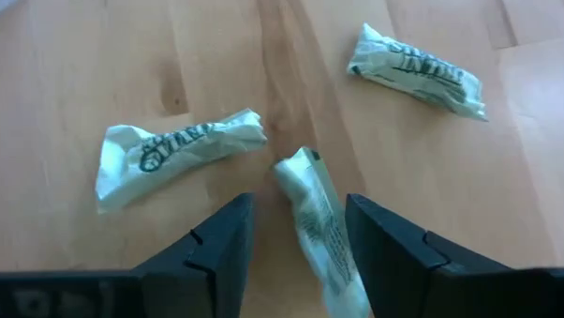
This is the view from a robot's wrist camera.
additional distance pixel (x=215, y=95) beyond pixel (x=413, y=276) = 4.6 centimeters.
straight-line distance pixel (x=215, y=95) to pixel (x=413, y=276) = 8.5 centimeters.
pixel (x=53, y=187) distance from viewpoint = 10.0 centimeters.
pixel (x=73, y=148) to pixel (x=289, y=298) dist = 9.1 centimeters.
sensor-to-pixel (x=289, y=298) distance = 10.8 centimeters.
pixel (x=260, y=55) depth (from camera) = 11.7 centimeters.
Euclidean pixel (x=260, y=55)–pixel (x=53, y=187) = 8.6 centimeters.
